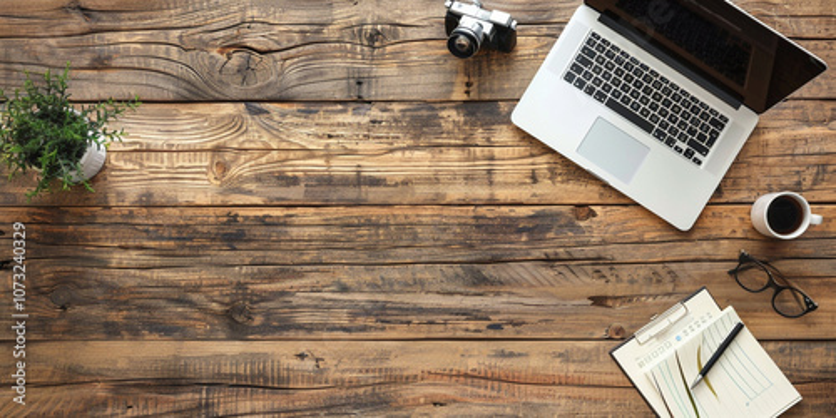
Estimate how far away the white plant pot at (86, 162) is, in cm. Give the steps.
Edges: (102, 144), (77, 182)
Real size parallel to the image plane ~ 10.5 cm
Apparent size = sqrt((102 - 77)**2 + (182 - 144)**2) = 45 px
Focal length ~ 570 px
Distance = focal length * real size / apparent size = 570 * 10.5 / 45 = 133.0 cm
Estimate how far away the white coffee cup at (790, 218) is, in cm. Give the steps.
Edges: (749, 215), (822, 216)
Real size parallel to the image plane ~ 15.9 cm
Apparent size = sqrt((822 - 749)**2 + (216 - 215)**2) = 73 px
Distance = focal length * real size / apparent size = 570 * 15.9 / 73 = 124.2 cm
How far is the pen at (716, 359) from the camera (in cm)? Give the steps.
Edges: (742, 322), (690, 389)
Real size parallel to the image plane ~ 18.4 cm
Apparent size = sqrt((742 - 690)**2 + (389 - 322)**2) = 85 px
Distance = focal length * real size / apparent size = 570 * 18.4 / 85 = 123.4 cm
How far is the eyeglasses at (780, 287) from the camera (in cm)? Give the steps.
Edges: (738, 254), (817, 309)
Real size parallel to the image plane ~ 21.8 cm
Apparent size = sqrt((817 - 738)**2 + (309 - 254)**2) = 96 px
Distance = focal length * real size / apparent size = 570 * 21.8 / 96 = 129.4 cm
